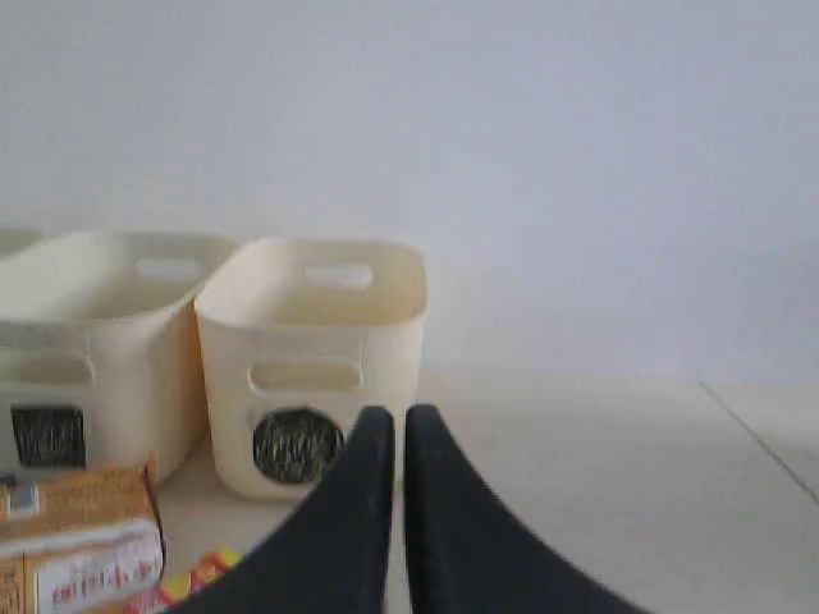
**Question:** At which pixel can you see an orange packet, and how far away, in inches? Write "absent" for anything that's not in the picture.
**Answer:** (78,537), 14.3 inches

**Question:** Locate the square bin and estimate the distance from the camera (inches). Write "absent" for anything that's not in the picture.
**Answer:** (90,347), 16.9 inches

